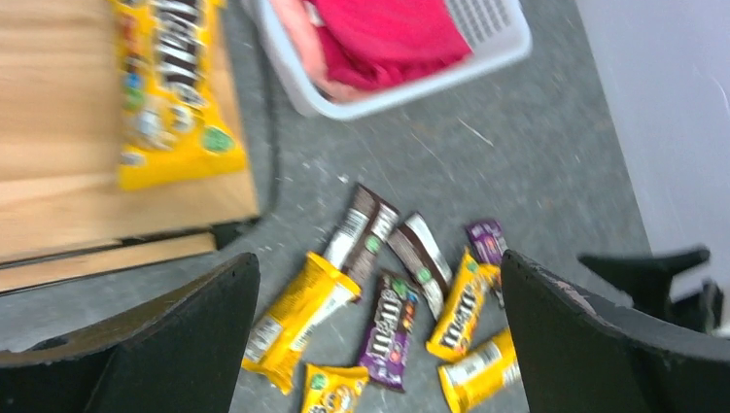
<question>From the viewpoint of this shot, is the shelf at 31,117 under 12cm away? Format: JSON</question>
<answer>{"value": false}</answer>
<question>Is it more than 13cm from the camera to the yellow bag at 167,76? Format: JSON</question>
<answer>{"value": true}</answer>
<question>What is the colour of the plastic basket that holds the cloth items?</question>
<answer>White</answer>
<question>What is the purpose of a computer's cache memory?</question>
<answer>Cache memory stores frequently used data so that the processor can access it quickly.</answer>
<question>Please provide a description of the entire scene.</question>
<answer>Several yellow, brown and purple candy packets lie on a grey floor between the dark fingers of a gripper. A larger yellow packet rests on a wooden surface to the left, and a basket containing pink and red fabric stands at the top. A pale, plain surface is visible on the right.</answer>
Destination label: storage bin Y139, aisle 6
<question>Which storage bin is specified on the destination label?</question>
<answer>The label specifies storage bin Y139.</answer>
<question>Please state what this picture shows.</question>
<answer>The picture shows a gripper's dark fingers above a grey floor scattered with colourful candy packets, near a wooden surface and a basket of fabric.</answer>
